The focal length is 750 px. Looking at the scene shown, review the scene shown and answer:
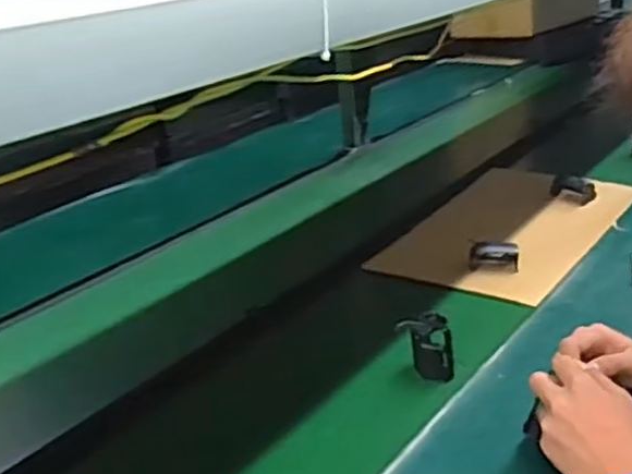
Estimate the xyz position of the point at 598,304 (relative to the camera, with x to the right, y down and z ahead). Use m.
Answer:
(0.387, 0.094, 1.022)

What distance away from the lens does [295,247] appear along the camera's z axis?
144.0 cm

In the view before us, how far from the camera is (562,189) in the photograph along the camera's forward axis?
138.7 cm

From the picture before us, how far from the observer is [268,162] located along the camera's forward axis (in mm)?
1753

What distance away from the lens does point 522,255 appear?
1138 millimetres

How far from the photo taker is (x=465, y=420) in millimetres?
744

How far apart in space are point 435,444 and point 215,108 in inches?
52.27

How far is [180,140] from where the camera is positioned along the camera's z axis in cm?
183.6

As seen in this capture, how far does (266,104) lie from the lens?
197.2 centimetres

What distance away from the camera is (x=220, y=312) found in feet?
4.042

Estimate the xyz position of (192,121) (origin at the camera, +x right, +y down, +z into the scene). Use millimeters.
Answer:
(-300, -276, 1843)

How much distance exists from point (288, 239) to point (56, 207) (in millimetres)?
468

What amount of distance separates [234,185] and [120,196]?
0.293 meters

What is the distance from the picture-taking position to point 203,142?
6.181 feet

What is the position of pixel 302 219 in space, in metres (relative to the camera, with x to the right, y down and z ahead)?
(-0.027, -0.032, 1.504)
